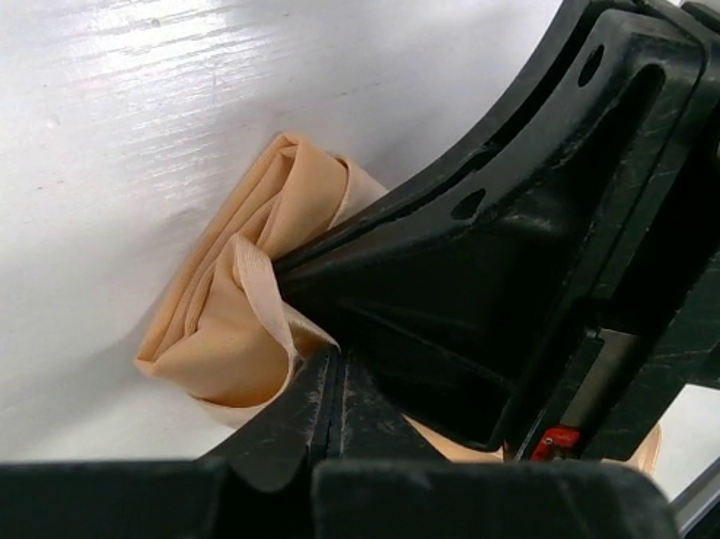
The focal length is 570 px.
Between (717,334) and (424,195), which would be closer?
(717,334)

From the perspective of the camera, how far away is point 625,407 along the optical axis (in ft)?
0.394

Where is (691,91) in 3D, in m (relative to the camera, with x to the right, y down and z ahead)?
(0.054, -0.029, 0.094)

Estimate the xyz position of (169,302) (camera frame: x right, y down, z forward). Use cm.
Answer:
(-5.1, 0.9, 15.3)

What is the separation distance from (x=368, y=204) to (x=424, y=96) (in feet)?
0.167

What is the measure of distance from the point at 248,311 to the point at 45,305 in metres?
0.050

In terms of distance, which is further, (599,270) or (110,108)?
(110,108)

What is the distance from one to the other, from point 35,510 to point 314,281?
0.111m

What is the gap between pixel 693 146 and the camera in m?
0.100

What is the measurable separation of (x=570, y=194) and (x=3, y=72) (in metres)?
0.123

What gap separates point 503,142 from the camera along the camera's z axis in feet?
0.422

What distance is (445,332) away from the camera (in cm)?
13.8

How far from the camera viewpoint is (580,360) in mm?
117

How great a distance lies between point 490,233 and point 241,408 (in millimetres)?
82

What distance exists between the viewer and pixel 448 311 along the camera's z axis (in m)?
0.135

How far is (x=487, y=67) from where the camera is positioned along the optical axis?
0.200 m

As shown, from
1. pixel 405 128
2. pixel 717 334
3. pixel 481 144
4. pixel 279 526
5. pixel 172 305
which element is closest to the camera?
pixel 279 526

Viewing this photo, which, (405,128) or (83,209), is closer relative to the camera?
(83,209)

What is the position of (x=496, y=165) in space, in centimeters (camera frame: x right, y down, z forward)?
(2.8, -2.1, 11.9)

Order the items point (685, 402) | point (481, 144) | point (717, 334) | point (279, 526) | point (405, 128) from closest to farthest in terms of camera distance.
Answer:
point (279, 526) → point (717, 334) → point (481, 144) → point (405, 128) → point (685, 402)

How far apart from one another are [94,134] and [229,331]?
0.058 meters

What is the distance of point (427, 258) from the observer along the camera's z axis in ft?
0.424

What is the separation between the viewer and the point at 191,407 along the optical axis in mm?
169
